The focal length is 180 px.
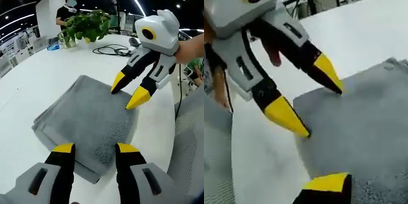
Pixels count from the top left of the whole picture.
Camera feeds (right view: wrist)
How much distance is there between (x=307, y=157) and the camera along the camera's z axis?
174 millimetres

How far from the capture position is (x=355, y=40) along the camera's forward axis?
0.42 metres

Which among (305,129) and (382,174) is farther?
(305,129)

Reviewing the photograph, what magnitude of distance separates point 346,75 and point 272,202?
0.24 m

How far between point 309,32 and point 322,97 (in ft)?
1.45

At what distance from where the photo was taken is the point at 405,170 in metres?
0.11

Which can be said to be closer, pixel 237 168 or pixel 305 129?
pixel 305 129

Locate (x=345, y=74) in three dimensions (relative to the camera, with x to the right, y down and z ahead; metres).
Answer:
(0.071, -0.050, 0.318)

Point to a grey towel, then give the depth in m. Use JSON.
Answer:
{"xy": [407, 121], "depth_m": 0.145}

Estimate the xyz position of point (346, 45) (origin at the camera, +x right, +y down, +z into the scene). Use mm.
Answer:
(91, -133, 409)

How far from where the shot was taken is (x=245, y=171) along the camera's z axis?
0.789 ft

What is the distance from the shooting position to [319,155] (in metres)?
0.16

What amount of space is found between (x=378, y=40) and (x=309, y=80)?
0.19 m

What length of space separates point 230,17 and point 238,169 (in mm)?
203

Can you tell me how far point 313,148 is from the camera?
6.79 inches

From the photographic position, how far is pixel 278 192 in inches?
7.75

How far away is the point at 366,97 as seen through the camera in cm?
19.3
